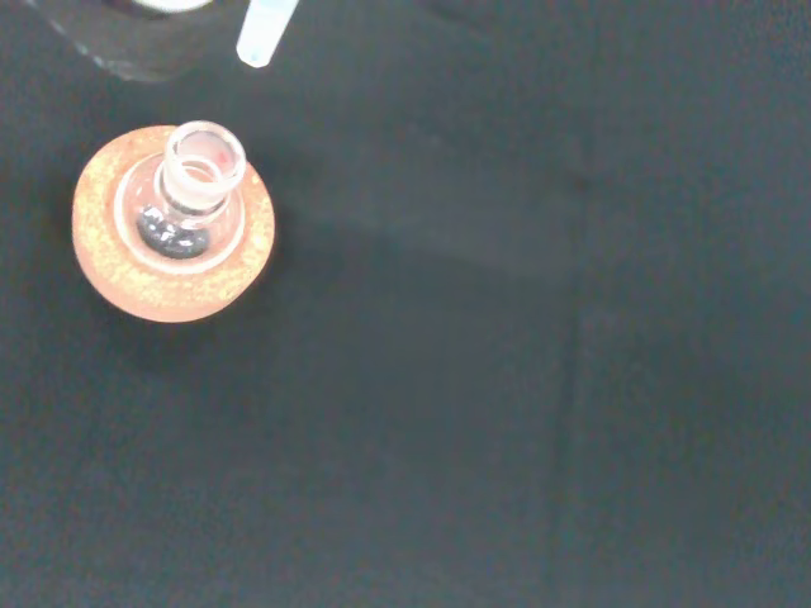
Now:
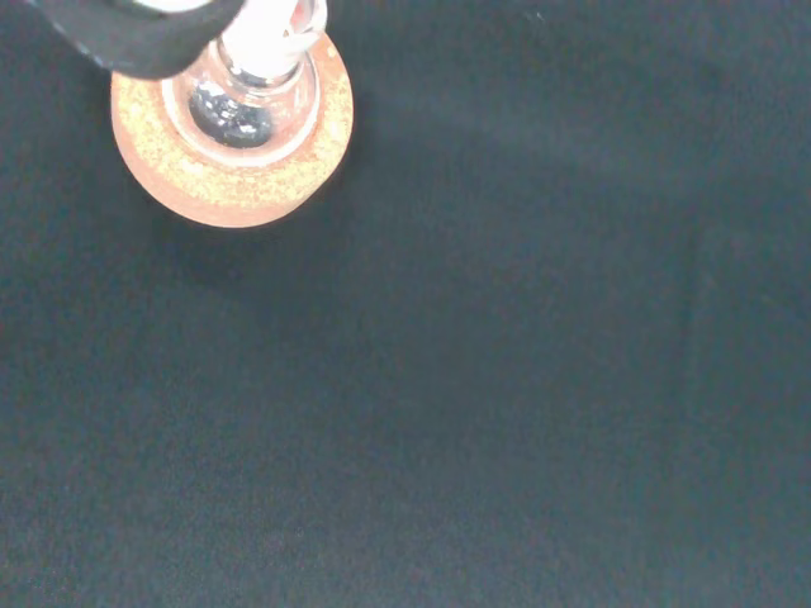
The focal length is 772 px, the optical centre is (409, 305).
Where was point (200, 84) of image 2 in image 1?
[145, 211]
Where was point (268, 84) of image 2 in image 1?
[201, 212]
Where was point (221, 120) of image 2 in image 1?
[162, 239]
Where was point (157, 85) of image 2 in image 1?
[110, 212]
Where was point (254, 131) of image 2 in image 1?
[191, 244]
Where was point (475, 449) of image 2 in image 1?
[387, 504]
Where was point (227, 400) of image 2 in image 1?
[170, 469]
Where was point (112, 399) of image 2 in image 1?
[71, 471]
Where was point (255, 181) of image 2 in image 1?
[192, 286]
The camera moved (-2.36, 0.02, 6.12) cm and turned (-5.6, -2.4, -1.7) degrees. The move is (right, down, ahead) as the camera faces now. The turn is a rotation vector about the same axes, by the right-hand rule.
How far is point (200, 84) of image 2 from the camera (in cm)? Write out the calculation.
Same point in image 1: (145, 211)
Lens distortion: small
Corrected for the turn = (145, 211) rotated by (5.6, 2.4, 1.7) degrees = (180, 128)
Parallax in y = 128 - 84 = 44 px
Pixels from centre = 128 - 305 = -177 px
Depth = (focal length * move down - pixels from centre * move ahead) / parallax = (772 * 0.02 - (-177) * 6.12) / 44 = (15.44 - (-1083.24)) / 44 = 1098.68 / 44 = 25.0 cm
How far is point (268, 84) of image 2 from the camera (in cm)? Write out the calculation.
Same point in image 1: (201, 212)
Lens distortion: small
Corrected for the turn = (201, 212) rotated by (5.6, 2.4, 1.7) degrees = (236, 130)
Parallax in y = 130 - 84 = 46 px
Pixels from centre = 130 - 305 = -175 px
Depth = (focal length * move down - pixels from centre * move ahead) / parallax = (772 * 0.02 - (-175) * 6.12) / 46 = (15.44 - (-1071)) / 46 = 1086.44 / 46 = 23.6 cm
